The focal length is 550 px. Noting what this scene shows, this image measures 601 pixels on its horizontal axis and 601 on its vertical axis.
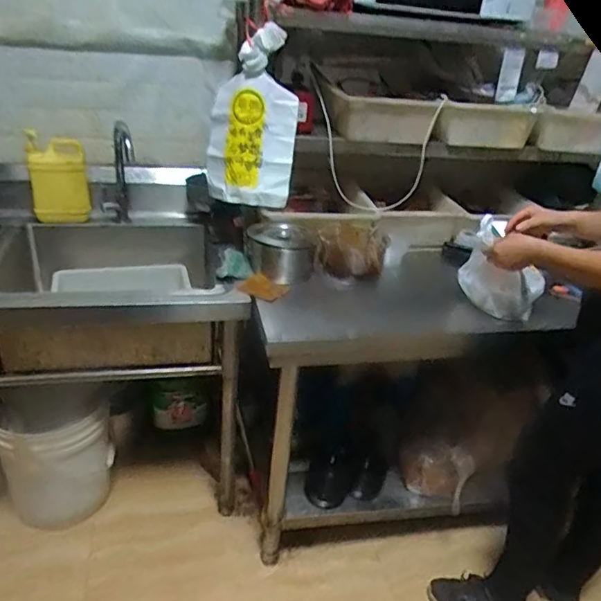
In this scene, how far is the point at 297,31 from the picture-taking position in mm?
1322

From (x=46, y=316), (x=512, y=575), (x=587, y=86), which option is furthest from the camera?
(x=587, y=86)

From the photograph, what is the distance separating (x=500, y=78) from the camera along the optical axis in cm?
147.0

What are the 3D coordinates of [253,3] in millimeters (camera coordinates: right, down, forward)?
(-105, -664, 1221)

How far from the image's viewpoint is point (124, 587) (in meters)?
1.469

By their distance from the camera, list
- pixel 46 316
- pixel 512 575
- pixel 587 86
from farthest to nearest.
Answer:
pixel 587 86 → pixel 512 575 → pixel 46 316

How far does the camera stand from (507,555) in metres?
1.375

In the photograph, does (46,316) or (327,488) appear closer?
(46,316)

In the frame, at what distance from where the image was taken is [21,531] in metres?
1.544

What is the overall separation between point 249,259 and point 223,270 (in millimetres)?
71

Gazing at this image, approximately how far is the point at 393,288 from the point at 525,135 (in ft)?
1.787

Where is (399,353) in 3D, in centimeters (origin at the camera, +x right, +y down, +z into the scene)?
(22.9, 12.2, 125.6)

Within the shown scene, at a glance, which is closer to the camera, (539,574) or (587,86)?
(539,574)

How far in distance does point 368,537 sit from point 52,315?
1.098m

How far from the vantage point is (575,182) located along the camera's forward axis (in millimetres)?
1793

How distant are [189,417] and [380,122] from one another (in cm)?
114.4

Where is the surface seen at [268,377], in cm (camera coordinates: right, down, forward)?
(-9.7, 23.3, 164.5)

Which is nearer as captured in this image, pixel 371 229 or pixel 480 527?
pixel 371 229

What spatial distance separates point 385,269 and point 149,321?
62.9cm

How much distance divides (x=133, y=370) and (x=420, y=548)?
3.197 ft

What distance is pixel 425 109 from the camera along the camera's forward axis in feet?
4.724

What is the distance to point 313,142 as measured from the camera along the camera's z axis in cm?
152.8

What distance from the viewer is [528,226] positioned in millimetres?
1230
